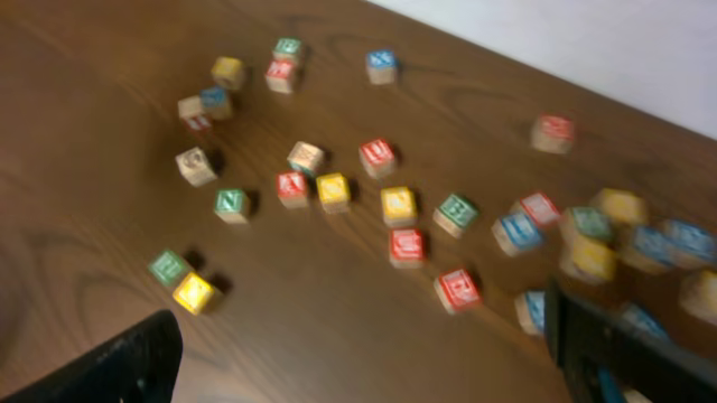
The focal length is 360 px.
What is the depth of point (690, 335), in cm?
35.1
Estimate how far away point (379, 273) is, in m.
0.397
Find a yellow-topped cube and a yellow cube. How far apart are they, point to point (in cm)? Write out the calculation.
Yellow-topped cube: at (397, 196), depth: about 39.9 cm
Yellow cube: at (195, 291), depth: about 37.3 cm
Offset across the image: about 23.2 cm
Depth offset = 39.9 - 37.3 = 2.6 cm
Total distance = sqrt(offset across the image^2 + depth offset^2) = sqrt(23.2^2 + 2.6^2) = 23.3 cm
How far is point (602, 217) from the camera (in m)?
0.373
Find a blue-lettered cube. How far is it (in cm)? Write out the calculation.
Location: (519, 236)
Edge pixels: (498, 242), (534, 224)
Size in pixels = sqrt((534 - 498)^2 + (242 - 224)^2) = 40 px
Real size: about 4.1 cm
Distance from the camera = focal length * real size / size in pixels = 360 * 4.1 / 40 = 36.9 cm
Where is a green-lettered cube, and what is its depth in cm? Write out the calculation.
Location: (170, 268)
Edge pixels: (158, 256), (179, 278)
Size in pixels = sqrt((179 - 158)^2 + (278 - 256)^2) = 30 px
Real size: about 3.3 cm
Distance from the camera = focal length * real size / size in pixels = 360 * 3.3 / 30 = 39.6 cm
